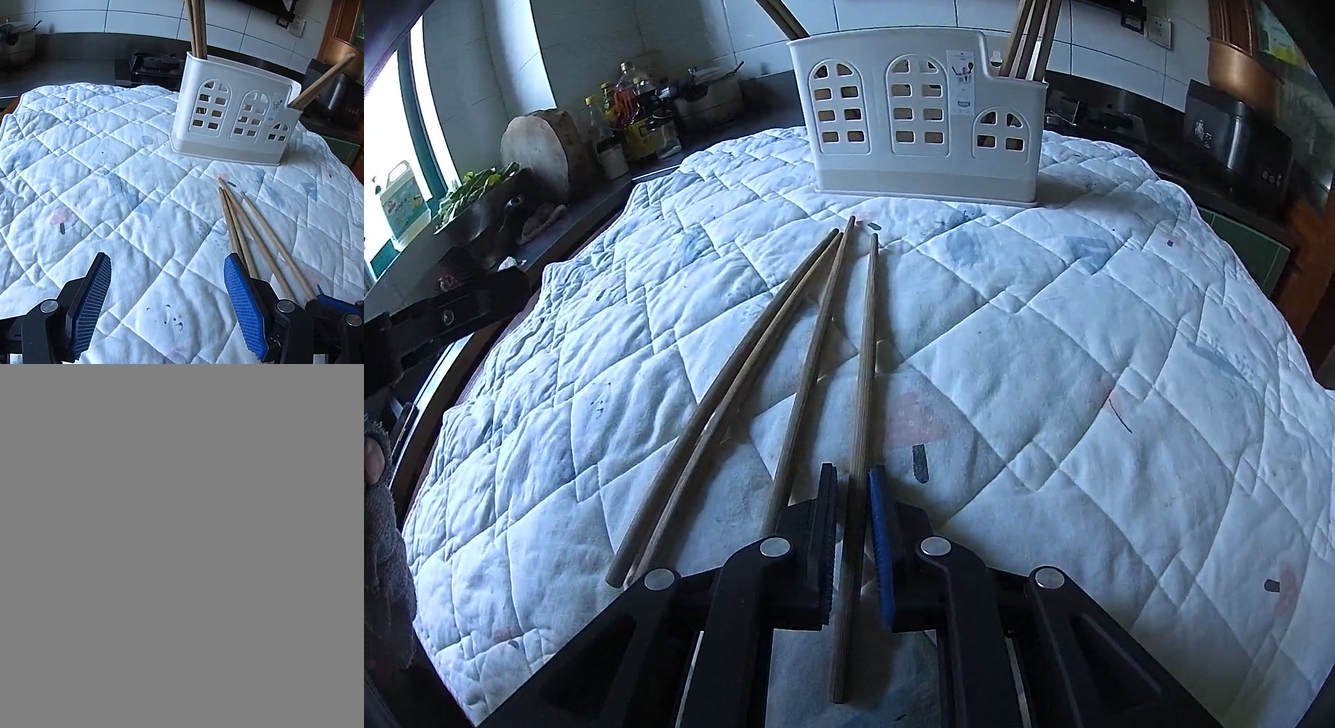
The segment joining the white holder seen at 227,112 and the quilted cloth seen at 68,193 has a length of 233 mm.
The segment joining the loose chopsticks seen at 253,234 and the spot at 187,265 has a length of 89 mm.
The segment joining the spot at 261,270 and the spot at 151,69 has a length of 769 mm.
